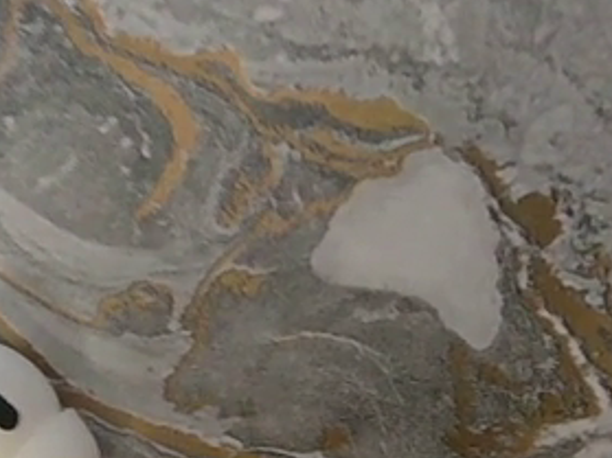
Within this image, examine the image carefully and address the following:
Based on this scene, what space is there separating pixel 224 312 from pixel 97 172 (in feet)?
0.07

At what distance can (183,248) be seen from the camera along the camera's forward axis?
0.324 feet

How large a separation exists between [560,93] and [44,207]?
0.06 m

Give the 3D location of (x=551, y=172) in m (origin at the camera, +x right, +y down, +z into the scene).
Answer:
(0.025, -0.006, 0.091)

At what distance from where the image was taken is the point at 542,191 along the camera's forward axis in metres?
0.09

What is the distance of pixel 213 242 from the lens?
98 millimetres

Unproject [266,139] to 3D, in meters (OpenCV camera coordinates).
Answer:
(-0.004, -0.010, 0.097)

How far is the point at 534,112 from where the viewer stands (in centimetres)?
9.1

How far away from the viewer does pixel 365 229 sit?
9.5cm

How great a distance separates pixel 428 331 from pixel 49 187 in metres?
0.05

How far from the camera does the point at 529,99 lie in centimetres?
9.1

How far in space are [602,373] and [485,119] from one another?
2.9 cm

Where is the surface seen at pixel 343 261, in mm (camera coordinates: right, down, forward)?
(4, 4, 95)

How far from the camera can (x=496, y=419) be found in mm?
92

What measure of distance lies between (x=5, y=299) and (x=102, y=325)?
0.01m

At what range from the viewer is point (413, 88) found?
0.305ft

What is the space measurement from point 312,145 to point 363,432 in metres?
0.03

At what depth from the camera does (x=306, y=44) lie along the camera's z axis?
95 mm
